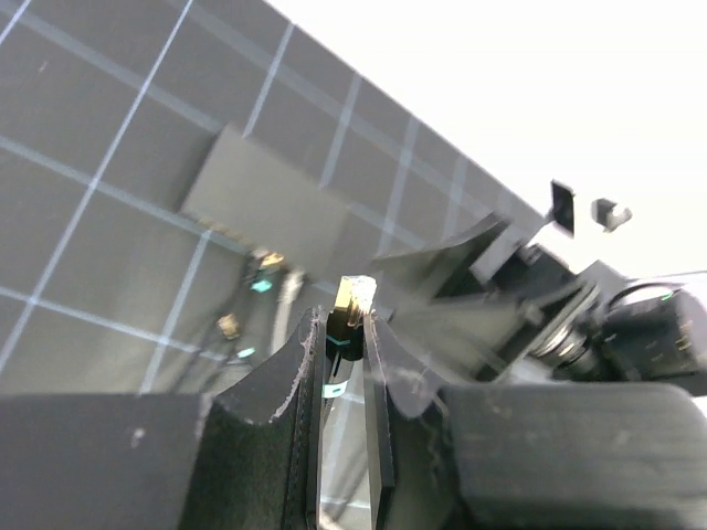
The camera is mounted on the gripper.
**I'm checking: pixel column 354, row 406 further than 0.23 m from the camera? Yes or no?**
yes

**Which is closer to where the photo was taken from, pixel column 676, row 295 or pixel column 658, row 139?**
pixel column 676, row 295

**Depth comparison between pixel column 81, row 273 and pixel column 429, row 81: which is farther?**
pixel column 429, row 81

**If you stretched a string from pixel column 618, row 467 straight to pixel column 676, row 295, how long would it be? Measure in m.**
0.341 m

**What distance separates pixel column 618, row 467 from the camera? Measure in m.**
0.031 m

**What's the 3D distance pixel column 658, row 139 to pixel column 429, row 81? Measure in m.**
0.324 m

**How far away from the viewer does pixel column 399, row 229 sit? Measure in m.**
0.576 m

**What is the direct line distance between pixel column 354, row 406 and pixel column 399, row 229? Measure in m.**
0.233 m

